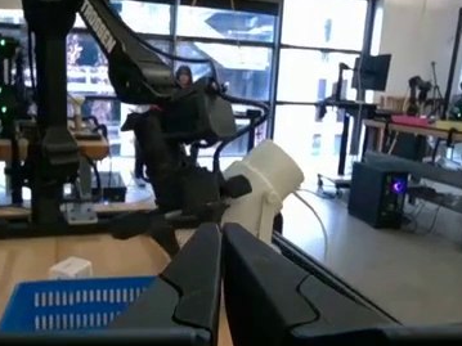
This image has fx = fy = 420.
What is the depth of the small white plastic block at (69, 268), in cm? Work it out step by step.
Real size ≈ 5.2 cm
Opposite edges: (50, 268), (92, 268)
Size in the image = 92 - 50 = 42 px
Distance from the camera = focal length * real size / size in the image = 420 * 5.2 / 42 = 52.0 cm
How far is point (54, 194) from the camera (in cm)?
70.5
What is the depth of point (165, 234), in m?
0.515
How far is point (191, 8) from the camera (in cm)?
427.3
